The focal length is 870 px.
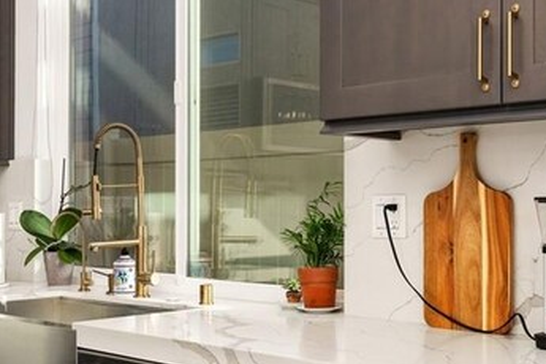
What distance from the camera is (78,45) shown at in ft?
11.8

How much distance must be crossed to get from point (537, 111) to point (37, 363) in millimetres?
1489

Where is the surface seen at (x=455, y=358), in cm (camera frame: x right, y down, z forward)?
(35, 34, 166)

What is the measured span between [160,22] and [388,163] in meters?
1.29

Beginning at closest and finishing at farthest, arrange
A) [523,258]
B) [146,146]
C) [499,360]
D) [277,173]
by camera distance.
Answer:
[499,360] < [523,258] < [277,173] < [146,146]

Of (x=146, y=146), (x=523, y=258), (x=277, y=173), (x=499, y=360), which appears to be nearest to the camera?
(x=499, y=360)

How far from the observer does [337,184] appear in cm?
256

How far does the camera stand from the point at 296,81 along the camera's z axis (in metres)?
2.69

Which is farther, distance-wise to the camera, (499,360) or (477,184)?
(477,184)

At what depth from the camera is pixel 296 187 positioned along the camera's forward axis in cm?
268

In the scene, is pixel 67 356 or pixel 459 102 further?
pixel 67 356

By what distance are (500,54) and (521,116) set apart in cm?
13

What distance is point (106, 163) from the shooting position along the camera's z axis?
3447mm

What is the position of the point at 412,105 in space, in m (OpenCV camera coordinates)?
(0.29, -0.16, 1.83)

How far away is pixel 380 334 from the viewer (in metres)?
1.99

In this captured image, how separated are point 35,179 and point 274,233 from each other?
130 cm

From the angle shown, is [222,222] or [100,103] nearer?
[222,222]

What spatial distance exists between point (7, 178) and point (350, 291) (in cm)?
197

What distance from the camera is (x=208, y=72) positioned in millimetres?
3004

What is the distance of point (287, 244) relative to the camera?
2.70 metres

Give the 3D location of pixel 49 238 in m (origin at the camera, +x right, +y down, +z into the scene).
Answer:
(-0.81, 0.20, 3.21)

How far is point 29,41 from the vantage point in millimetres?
3651

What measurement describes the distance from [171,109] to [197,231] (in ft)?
1.50
